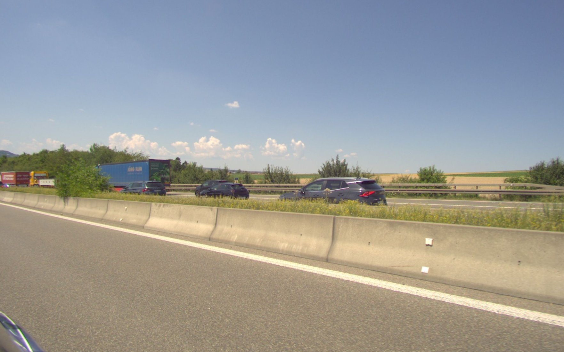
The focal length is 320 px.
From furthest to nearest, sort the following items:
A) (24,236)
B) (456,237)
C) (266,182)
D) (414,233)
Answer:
1. (266,182)
2. (24,236)
3. (414,233)
4. (456,237)

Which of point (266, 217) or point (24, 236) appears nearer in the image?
point (266, 217)

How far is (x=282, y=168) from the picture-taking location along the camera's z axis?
1459 inches

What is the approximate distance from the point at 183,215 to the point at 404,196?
22.1 ft

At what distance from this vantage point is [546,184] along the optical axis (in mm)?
19818

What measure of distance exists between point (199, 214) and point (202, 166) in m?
42.8

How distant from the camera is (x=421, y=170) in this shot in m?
27.7

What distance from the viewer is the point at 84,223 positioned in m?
11.6

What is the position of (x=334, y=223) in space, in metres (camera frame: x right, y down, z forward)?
(0.97, 0.85, 5.91)

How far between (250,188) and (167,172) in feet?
62.9

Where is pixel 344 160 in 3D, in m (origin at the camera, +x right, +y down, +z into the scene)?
(6.51, -1.53, 33.26)

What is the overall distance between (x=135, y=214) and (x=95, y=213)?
334cm

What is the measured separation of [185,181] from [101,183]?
106 feet

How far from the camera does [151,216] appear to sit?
10218 mm

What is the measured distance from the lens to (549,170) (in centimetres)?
2223

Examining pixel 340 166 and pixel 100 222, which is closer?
pixel 100 222

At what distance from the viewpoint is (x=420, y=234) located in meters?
4.95

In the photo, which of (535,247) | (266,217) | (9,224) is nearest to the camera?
(535,247)

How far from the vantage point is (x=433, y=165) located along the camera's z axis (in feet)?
90.7

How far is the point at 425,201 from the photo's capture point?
7551 mm

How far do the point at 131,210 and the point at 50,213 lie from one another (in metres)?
7.93

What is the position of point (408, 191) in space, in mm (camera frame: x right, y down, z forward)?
(3971, 469, 10135)

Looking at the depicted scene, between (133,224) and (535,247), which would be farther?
(133,224)
